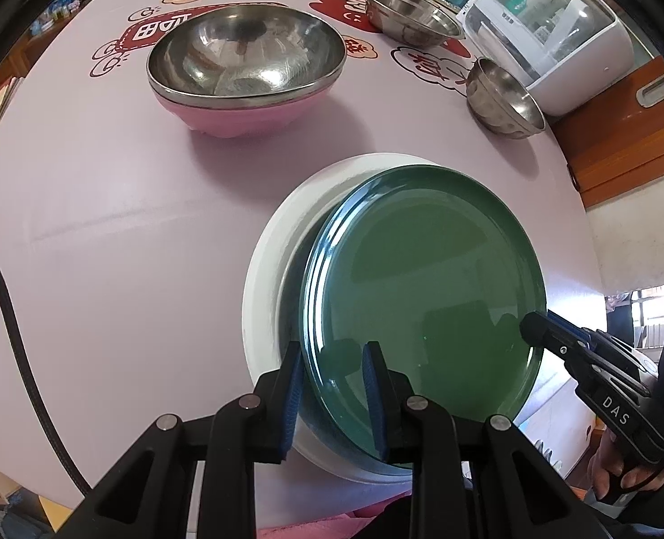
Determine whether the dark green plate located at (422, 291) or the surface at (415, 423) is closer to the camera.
Looks like the surface at (415, 423).
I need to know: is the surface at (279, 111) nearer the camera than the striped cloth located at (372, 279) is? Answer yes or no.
I can't tell, because I don't see any striped cloth.
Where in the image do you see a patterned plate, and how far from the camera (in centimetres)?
I can't answer that: there isn't a patterned plate in the photo.
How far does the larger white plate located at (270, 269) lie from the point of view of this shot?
Looks like 14 centimetres.
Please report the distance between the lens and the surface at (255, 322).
13 centimetres, roughly.
